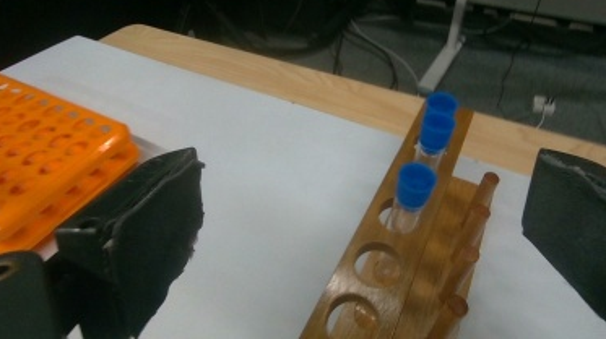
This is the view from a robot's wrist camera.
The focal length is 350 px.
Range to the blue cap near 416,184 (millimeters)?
The blue cap near 416,184 sits about 152 mm away.
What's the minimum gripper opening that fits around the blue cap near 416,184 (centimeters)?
Maybe 1.4 cm.
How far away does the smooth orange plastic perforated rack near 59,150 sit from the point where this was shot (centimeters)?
28.6 cm or so.
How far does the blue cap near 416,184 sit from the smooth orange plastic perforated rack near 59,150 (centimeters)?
Just about 29.1 cm.
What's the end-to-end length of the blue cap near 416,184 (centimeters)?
2.0 cm.
